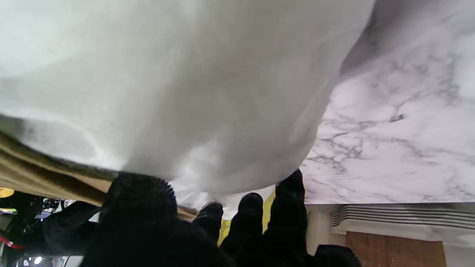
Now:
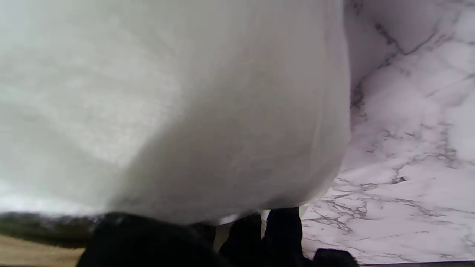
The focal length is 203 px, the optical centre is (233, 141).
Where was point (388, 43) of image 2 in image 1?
out of view
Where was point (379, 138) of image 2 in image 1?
[385, 71]
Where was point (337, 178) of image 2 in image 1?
[336, 116]
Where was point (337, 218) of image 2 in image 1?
[333, 157]
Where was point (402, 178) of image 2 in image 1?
[401, 116]
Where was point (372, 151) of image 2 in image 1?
[377, 85]
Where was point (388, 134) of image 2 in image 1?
[395, 66]
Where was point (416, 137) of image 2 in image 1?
[422, 71]
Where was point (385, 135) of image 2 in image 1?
[392, 67]
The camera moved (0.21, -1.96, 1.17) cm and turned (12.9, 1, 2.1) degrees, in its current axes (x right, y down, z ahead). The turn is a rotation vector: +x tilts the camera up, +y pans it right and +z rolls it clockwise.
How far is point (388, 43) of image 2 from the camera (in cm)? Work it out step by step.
In image 1: out of view, so can't triangulate
Depth by eye ≈ 10.2 cm
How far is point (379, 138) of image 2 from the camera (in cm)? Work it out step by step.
In image 1: (385, 71)
Lens distortion: small
With the camera's turn undone = (385, 71) rotated by (-12.9, -1, -2.1) degrees = (370, 115)
Parallax in y = 115 − 138 = -23 px
Pixels from centre = 115 − 141 = -26 px
Depth = (focal length × move down − pixels from centre × move ahead) ÷ parallax = (203 × (-1.96) − (-26) × 1.17) ÷ (-23) = (-397.88 − (-30.42)) ÷ (-23) = -367.46 ÷ (-23) = 16.0 cm
